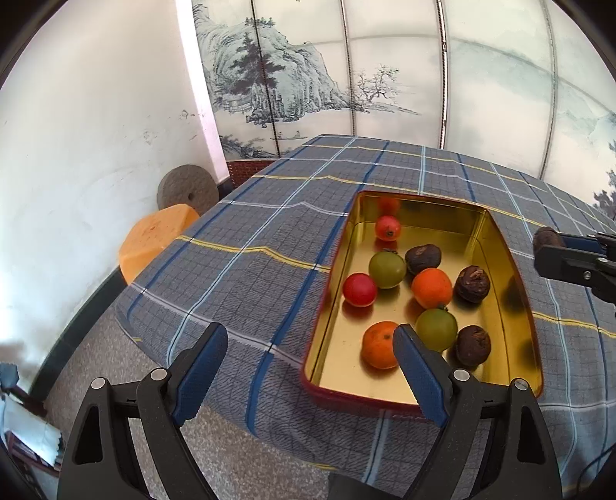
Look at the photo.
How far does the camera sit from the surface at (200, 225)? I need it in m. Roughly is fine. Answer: 0.36m or so.
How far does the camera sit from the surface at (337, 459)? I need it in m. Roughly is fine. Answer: 0.12m or so.
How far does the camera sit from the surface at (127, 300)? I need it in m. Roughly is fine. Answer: 0.25m or so.
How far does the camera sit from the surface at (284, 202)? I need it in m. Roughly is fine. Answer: 0.37m or so.
